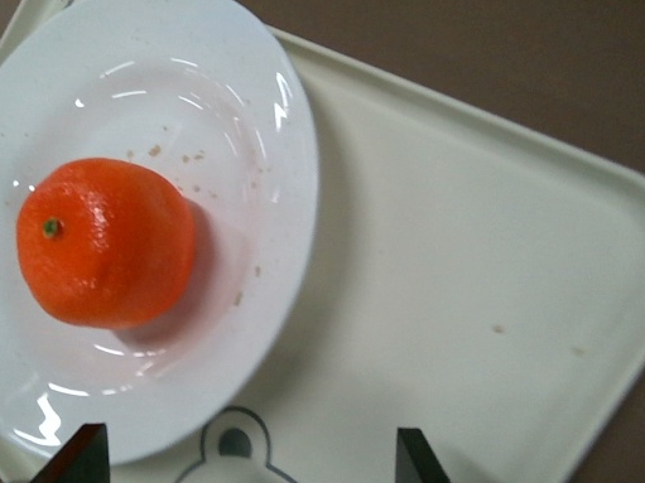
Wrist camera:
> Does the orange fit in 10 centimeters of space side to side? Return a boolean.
True
